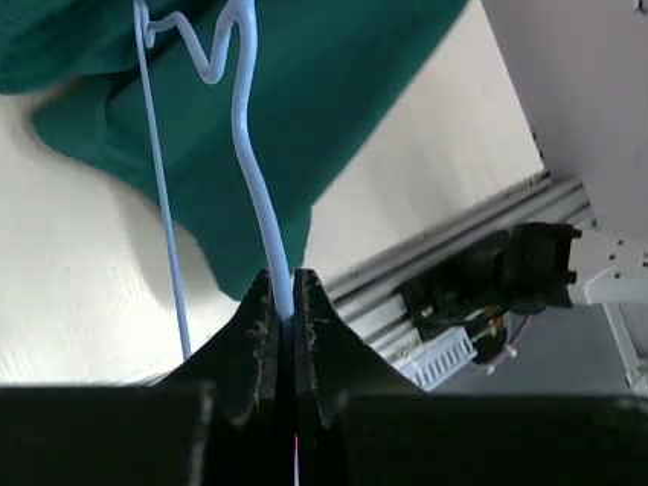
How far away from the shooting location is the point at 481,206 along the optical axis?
0.773 m

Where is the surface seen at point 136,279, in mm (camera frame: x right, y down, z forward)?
(-157, 31, 495)

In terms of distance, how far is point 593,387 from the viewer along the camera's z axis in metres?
0.851

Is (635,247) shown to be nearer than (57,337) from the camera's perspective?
No

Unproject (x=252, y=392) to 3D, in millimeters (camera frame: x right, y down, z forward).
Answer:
(-9, 19, 75)

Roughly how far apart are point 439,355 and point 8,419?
0.678 meters

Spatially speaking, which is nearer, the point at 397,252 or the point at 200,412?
the point at 200,412

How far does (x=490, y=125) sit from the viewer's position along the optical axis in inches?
31.86

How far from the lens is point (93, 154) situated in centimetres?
45.5

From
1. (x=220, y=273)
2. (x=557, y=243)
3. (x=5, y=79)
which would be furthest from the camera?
(x=557, y=243)

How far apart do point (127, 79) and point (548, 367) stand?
2.081 ft

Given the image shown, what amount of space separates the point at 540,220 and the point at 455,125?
7.48 inches

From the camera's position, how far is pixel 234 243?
1.585ft

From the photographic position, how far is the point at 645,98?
2.623 ft

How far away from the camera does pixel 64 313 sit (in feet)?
1.499

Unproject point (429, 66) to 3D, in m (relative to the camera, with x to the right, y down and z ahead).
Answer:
(0.133, -0.225, 0.756)

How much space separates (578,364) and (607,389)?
7.2 cm

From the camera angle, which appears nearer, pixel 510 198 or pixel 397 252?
pixel 397 252

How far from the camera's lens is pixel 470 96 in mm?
794

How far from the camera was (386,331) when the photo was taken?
64.6cm

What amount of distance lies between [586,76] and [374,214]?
41.7 cm

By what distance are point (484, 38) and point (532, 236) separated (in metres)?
0.353

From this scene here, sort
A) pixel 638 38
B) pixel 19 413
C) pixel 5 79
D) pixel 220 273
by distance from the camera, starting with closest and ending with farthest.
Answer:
1. pixel 19 413
2. pixel 5 79
3. pixel 220 273
4. pixel 638 38
